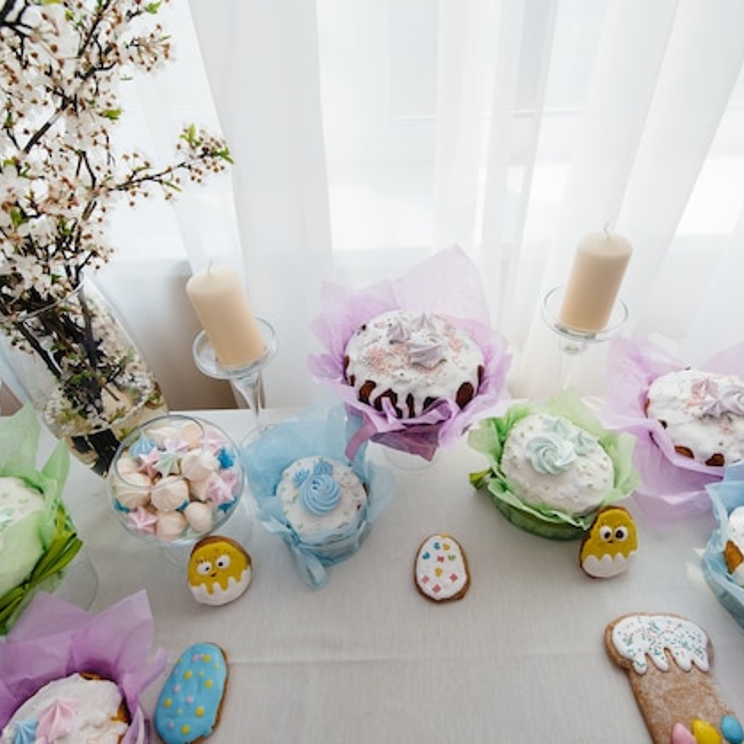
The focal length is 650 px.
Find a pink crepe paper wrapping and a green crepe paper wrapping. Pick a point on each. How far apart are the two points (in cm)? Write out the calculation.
Pink crepe paper wrapping: at (686, 474), depth ≈ 62.1 cm
Green crepe paper wrapping: at (541, 515), depth ≈ 59.2 cm
Offset in the image plane ≈ 14.8 cm
Depth offset = 62.1 − 59.2 = 2.9 cm
Straight-line distance = √(offset in the image plane² + depth offset²) = √(14.8² + 2.9²) = 15.1 cm
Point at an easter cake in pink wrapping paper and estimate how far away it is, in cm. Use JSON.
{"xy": [716, 417], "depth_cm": 61.6}
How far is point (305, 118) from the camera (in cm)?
63.7
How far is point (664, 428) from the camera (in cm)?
62.9
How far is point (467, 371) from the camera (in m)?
0.600
